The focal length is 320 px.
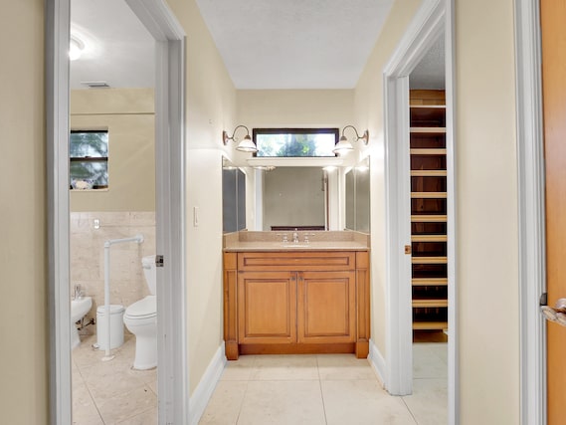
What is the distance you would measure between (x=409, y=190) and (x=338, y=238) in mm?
1268

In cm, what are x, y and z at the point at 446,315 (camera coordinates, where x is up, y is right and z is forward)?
(-100, 160, 305)

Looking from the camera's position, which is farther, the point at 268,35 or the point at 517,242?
the point at 268,35

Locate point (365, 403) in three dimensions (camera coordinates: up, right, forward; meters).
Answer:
(-1.21, 0.53, 2.01)

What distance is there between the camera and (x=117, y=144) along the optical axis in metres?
3.22

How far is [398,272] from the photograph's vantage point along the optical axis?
6.92ft

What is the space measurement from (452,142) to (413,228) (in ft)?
6.83

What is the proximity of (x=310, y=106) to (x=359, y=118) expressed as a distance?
57 cm

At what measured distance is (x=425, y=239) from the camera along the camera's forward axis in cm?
294

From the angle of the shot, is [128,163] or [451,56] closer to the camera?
[451,56]

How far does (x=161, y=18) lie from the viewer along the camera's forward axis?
1.52 meters

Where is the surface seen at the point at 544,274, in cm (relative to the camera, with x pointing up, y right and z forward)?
(-16, 70, 82)

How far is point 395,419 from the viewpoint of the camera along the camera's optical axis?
1.85 meters

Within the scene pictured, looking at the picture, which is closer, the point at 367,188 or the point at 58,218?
the point at 58,218

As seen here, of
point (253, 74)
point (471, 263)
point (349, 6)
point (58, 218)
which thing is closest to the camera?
point (58, 218)

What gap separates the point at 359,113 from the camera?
303 cm

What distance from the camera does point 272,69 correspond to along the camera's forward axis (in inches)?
113

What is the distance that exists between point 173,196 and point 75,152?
233cm

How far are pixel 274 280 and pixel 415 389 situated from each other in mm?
1299

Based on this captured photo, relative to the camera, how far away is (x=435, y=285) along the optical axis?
2.94m

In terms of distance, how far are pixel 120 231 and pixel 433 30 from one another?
9.95 ft

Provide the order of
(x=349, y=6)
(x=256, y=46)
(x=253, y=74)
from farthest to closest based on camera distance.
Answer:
(x=253, y=74) → (x=256, y=46) → (x=349, y=6)

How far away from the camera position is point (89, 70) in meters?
2.88
